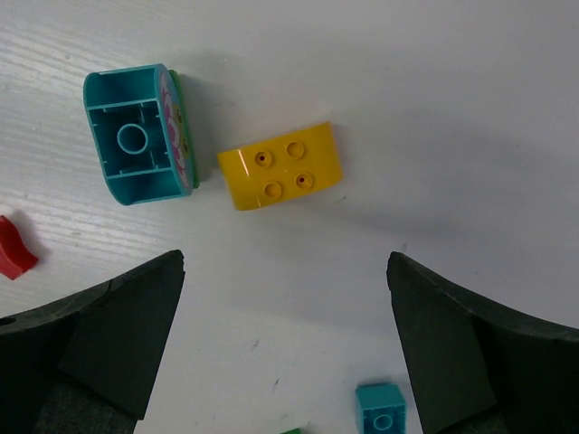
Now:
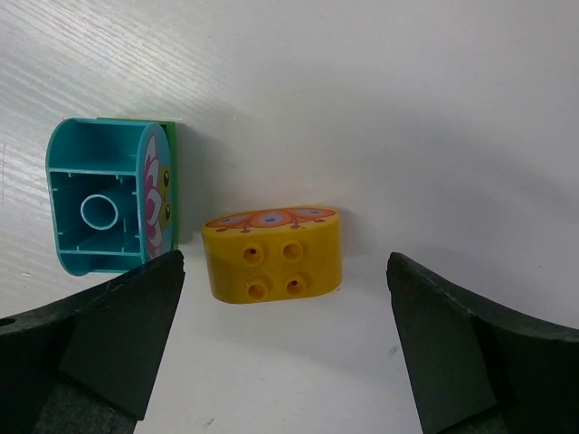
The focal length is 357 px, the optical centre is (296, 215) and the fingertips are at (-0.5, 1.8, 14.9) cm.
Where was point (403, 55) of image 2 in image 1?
out of view
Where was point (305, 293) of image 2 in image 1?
[313, 187]
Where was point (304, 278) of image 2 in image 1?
[310, 174]
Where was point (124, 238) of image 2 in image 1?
[155, 162]
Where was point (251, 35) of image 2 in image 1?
out of view
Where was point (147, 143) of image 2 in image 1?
[160, 77]
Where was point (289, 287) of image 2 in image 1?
[299, 184]
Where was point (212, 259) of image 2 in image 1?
[229, 173]
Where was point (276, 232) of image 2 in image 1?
[278, 137]
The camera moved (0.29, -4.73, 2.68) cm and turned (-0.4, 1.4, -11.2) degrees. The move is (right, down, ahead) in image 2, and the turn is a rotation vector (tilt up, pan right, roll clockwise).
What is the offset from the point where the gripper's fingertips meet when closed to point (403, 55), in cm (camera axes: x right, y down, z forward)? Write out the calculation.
Match in image 1: out of view, so can't triangulate
Estimated depth ≈ 16.1 cm
Right of the camera = (x - centre x) * depth / focal length = (403 - 296) * 16.1 / 357 = 4.8 cm
Down from the camera = (y - centre y) * depth / focal length = (55 - 215) * 16.1 / 357 = -7.2 cm
Offset = (right, down, depth) - fingertips = (4.8, -7.2, 16.1) - (-0.5, 1.8, 14.9) = (5.3, -9.0, 1.2) cm
Between the fingers? no
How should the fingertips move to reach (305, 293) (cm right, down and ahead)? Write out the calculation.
Match in image 1: (313, 187)
Lens distortion: small
Without the rotation = (313, 187) rotated by (0.4, -1.4, 11.2) degrees = (310, 188)
Disparity in y = 188 - 293 = -105 px
Pixels from centre = 188 - 215 = -27 px
Depth = (focal length * move down - pixels from centre * move ahead) / disparity = (357 * (-4.73) - (-27) * 2.68) / (-105) = (-1688.61 - (-72.36)) / (-105) = -1616.25 / (-105) = 15.4 cm
Right of the camera = (x - centre x) * depth / focal length = (305 - 296) * 15.4 / 357 = 0.4 cm
Down from the camera = (y - centre y) * depth / focal length = (293 - 215) * 15.4 / 357 = 3.4 cm
Offset = (right, down, depth) - fingertips = (0.4, 3.4, 15.4) - (-0.5, 1.8, 14.9) = (0.9, 1.6, 0.5) cm
Between the fingers? maybe
